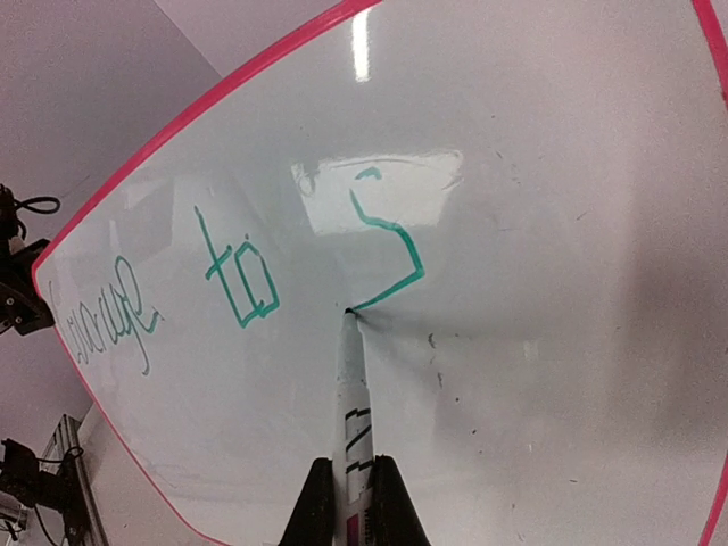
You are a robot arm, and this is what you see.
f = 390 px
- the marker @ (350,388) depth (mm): 105
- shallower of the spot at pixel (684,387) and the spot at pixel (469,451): spot at pixel (684,387)
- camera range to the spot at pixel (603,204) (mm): 93
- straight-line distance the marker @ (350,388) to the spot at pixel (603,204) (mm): 87
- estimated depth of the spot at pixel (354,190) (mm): 121
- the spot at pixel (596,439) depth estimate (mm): 118
